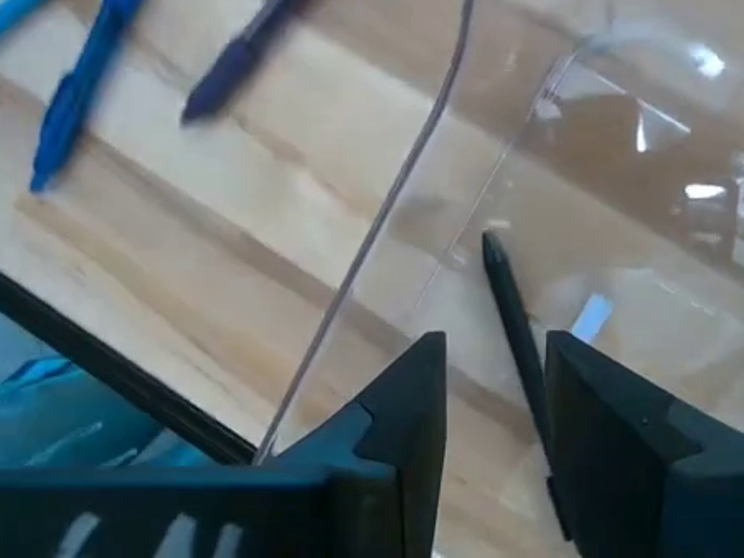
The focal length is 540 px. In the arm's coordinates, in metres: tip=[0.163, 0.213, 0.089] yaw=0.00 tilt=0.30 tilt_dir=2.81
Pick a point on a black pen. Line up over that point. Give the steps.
Black pen: pixel (236, 61)
Where the gripper would land: (554, 245)
Offset right in the picture: about -0.127 m
Offset up in the picture: about 0.068 m
Picture right, in the arm's axes = (cos(yaw), sin(yaw)) = (cos(0.00), sin(0.00)) = (1.000, 0.000)
Picture up, in the arm's axes = (-sin(yaw), cos(yaw)) = (0.000, 1.000)
Move = offset right * picture right + offset up * picture up = -0.127 * (1.000, 0.000) + 0.068 * (0.000, 1.000) = (-0.127, 0.068) m
Target = tip + move = (0.163, 0.213) + (-0.127, 0.068) = (0.036, 0.281) m
Length of the move = sqrt((-0.127)^2 + 0.068^2) = 0.144 m
Lined up to begin with (within 0.02 m)? 0.144 >= 0.02, so no
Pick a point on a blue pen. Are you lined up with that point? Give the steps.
Blue pen: pixel (89, 61)
Where the gripper would land: (554, 245)
Offset right in the picture: about -0.198 m
Offset up in the picture: about 0.070 m
Picture right, in the arm's axes = (cos(yaw), sin(yaw)) = (cos(0.00), sin(0.00)) = (1.000, 0.000)
Picture up, in the arm's axes = (-sin(yaw), cos(yaw)) = (0.000, 1.000)
Move = offset right * picture right + offset up * picture up = -0.198 * (1.000, 0.000) + 0.070 * (0.000, 1.000) = (-0.198, 0.070) m
Target = tip + move = (0.163, 0.213) + (-0.198, 0.070) = (-0.035, 0.283) m
Length of the move = sqrt((-0.198)^2 + 0.070^2) = 0.210 m
Lined up (within 0.02 m)? 0.210 >= 0.02, so no
